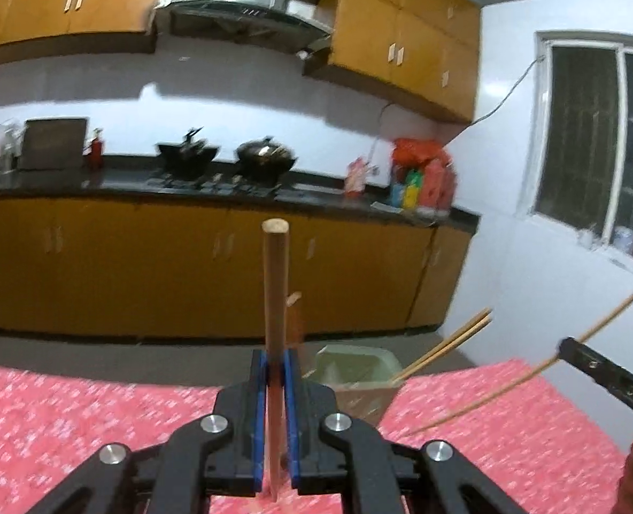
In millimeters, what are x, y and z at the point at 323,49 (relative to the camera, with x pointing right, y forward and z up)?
(72, 1501, 1105)

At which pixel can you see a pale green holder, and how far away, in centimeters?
(355, 368), 36.3 centimeters

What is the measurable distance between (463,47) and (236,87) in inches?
59.32

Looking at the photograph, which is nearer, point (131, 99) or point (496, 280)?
point (131, 99)

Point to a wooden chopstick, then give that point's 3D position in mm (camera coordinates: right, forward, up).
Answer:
[275, 294], at (-12, 92, -11)

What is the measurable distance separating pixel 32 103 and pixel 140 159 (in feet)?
2.58

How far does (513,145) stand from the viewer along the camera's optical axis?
5.430ft

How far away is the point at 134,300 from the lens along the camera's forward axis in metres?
1.26

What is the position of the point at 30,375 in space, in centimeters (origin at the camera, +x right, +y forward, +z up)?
(-40.6, 31.5, -16.6)

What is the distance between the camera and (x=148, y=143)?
153.5cm

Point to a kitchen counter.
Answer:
(169, 184)

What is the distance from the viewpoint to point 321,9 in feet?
4.97

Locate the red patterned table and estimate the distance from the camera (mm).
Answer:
[62, 428], 268 mm

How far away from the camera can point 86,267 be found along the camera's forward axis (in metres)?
1.12

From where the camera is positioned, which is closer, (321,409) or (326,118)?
(321,409)

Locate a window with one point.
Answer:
[618, 154]

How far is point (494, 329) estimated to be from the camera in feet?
5.73

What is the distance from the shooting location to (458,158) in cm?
205.9

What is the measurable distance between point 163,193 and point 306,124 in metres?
1.03

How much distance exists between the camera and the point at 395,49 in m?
1.54

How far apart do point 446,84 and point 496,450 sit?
6.526 feet

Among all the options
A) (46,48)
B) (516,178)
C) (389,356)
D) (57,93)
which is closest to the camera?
(389,356)
